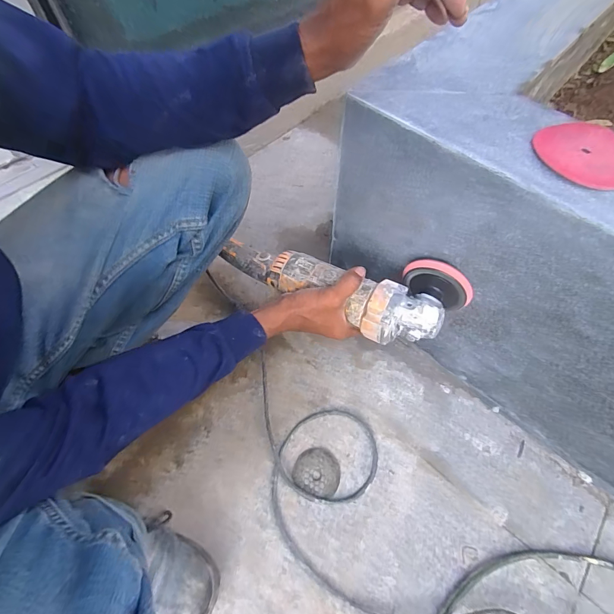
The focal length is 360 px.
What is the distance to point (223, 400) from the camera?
62.7 centimetres

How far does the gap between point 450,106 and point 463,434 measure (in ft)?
1.635

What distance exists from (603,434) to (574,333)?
184 millimetres

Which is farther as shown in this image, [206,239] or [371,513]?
[371,513]

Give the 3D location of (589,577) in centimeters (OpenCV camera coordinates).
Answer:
(39.4, 37.4, 50.4)

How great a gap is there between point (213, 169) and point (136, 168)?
71 millimetres

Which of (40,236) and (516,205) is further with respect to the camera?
(40,236)

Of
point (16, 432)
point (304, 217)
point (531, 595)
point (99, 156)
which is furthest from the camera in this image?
point (304, 217)

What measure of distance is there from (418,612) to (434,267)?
0.449 meters

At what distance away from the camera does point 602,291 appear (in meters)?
0.336

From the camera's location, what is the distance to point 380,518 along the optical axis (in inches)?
21.53

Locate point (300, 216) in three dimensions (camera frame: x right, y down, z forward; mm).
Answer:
(-14, -213, 822)

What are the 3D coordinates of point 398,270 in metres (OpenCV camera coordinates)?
(0.142, -0.058, 0.541)

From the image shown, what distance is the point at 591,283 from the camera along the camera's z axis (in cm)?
33.8

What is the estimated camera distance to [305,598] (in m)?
0.504

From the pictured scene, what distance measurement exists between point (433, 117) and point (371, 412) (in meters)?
0.459

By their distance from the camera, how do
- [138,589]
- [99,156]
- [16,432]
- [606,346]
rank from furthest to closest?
[606,346]
[99,156]
[16,432]
[138,589]

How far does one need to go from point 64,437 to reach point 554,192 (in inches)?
18.84

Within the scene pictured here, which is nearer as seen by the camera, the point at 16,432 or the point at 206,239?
the point at 16,432

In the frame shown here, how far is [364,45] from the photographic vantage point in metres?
0.264

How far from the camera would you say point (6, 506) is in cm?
26.0

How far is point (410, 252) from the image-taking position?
1.624 ft

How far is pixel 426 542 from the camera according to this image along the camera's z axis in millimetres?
531
